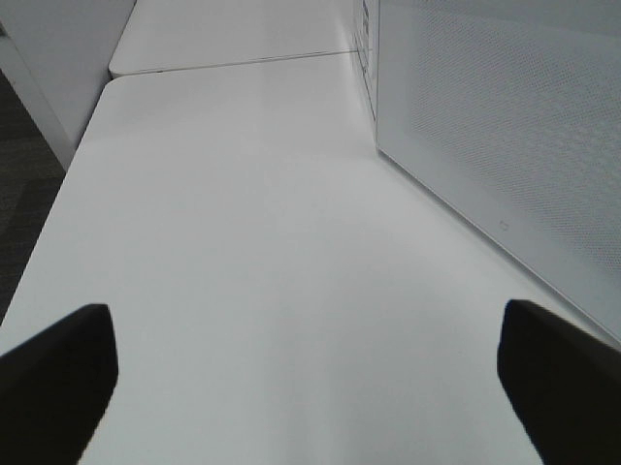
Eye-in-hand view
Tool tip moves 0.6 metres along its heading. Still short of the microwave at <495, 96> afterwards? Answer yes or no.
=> no
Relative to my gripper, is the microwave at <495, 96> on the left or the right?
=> right
